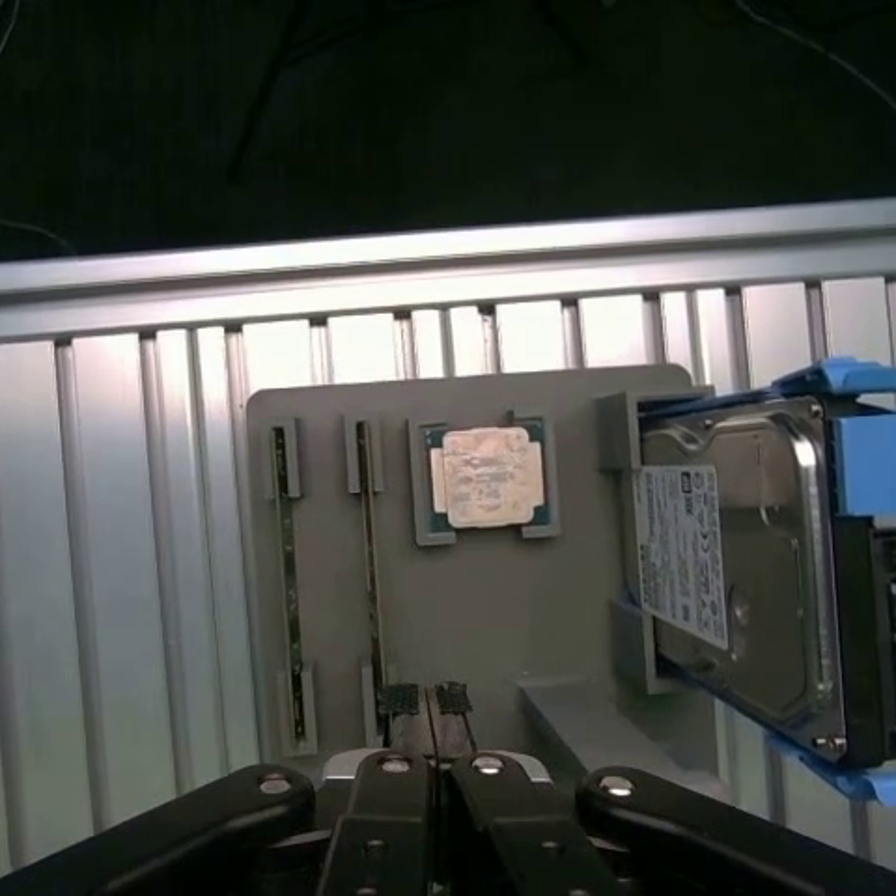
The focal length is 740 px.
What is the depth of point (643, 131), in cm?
119.8
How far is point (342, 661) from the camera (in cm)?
33.4
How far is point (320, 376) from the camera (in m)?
0.347
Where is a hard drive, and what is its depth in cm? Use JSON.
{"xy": [777, 616], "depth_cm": 21.4}
